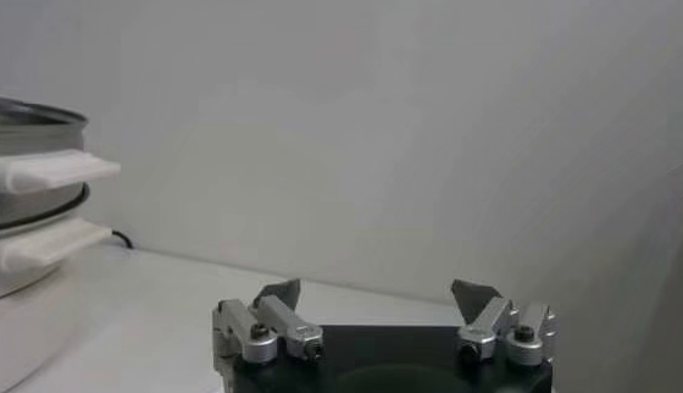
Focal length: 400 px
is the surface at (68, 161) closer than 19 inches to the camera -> yes
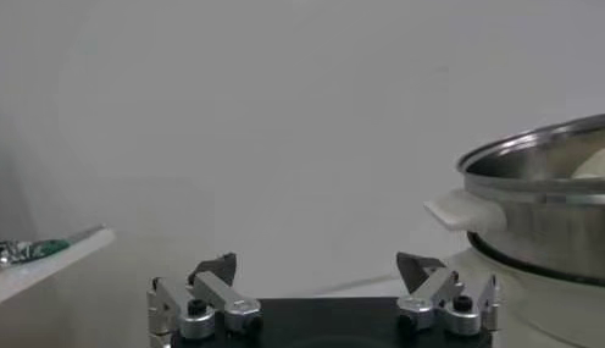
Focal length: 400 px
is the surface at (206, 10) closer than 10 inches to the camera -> no
